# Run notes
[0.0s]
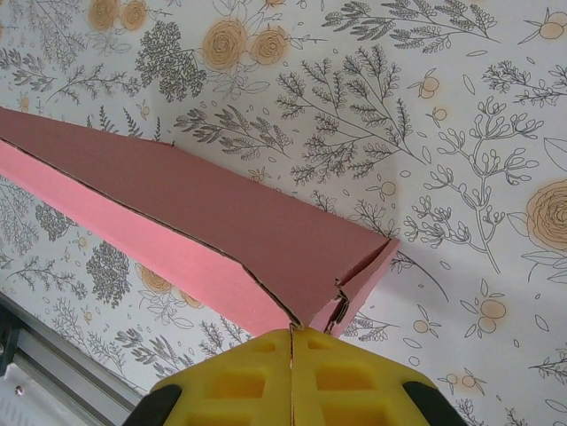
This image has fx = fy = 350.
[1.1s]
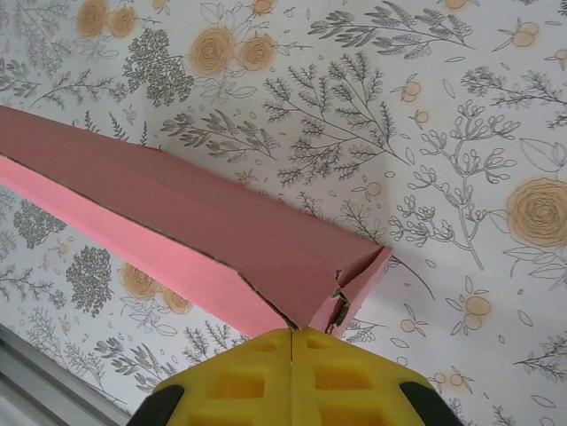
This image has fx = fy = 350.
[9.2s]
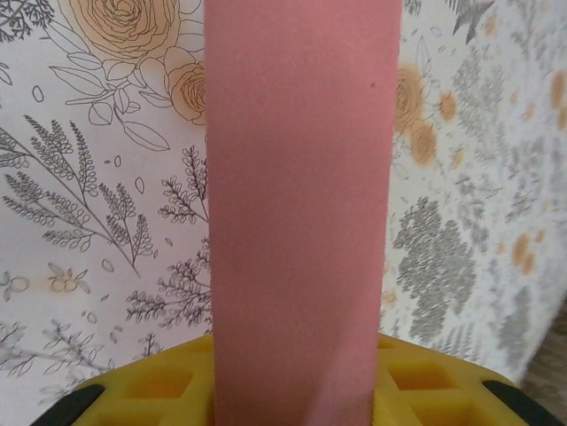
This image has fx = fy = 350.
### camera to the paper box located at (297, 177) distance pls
2.2in

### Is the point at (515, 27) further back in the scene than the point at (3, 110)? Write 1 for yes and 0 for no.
1

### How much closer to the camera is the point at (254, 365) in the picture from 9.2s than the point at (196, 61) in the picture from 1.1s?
8.8in

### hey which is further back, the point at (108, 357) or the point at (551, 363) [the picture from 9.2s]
the point at (551, 363)

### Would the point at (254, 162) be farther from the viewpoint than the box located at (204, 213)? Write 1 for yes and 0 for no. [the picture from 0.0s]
1

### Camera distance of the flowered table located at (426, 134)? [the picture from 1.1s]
8.6in

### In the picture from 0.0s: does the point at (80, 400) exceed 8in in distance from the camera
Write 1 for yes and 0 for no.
1

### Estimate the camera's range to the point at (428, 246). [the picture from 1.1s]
8.5in

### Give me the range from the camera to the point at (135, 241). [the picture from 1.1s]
4.9in

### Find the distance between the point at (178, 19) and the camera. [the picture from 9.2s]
5.7in

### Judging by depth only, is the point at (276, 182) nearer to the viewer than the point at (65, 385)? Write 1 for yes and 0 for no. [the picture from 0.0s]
1

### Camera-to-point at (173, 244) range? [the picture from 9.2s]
6.4in

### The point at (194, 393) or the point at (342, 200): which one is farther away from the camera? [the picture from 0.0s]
the point at (342, 200)

